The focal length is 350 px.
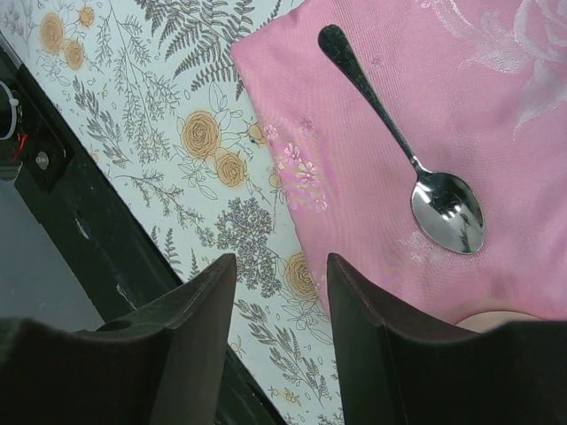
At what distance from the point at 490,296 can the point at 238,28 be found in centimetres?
25.4

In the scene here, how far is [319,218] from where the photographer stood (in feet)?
0.781

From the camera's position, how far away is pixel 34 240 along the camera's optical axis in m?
0.426

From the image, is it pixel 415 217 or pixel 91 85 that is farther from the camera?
pixel 91 85

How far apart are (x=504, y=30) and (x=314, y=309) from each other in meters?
0.215

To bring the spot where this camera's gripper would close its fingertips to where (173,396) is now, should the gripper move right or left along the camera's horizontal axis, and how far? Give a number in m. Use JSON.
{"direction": "left", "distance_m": 0.021}

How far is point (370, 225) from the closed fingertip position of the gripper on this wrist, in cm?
10.2

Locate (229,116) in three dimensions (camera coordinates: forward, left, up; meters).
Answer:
(0.277, 0.043, 0.080)

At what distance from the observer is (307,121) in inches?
9.32

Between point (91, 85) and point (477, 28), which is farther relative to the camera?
point (91, 85)

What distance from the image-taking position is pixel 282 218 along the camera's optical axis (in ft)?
0.889

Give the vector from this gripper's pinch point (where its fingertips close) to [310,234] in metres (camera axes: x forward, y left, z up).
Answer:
(0.091, -0.020, 0.007)

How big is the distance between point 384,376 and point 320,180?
0.593 ft

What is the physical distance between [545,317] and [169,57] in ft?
1.078

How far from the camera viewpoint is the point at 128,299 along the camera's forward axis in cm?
36.3

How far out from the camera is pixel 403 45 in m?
0.211

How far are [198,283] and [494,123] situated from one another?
0.187 metres

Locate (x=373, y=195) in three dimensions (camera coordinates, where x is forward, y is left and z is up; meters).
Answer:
(0.230, -0.059, 0.014)

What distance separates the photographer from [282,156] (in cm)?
24.5

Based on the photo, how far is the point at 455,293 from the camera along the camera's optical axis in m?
0.216

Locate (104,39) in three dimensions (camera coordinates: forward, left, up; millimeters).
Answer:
(324, 168, 167)

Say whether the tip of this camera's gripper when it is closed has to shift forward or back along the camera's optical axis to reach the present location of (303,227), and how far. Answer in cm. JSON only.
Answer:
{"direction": "forward", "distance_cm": 9.2}

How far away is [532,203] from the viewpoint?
0.625 feet

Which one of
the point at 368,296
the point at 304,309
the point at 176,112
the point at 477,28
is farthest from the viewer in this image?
the point at 176,112

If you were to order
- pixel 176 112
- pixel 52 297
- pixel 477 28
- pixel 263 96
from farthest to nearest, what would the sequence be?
pixel 52 297, pixel 176 112, pixel 263 96, pixel 477 28

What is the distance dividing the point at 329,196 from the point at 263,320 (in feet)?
0.414
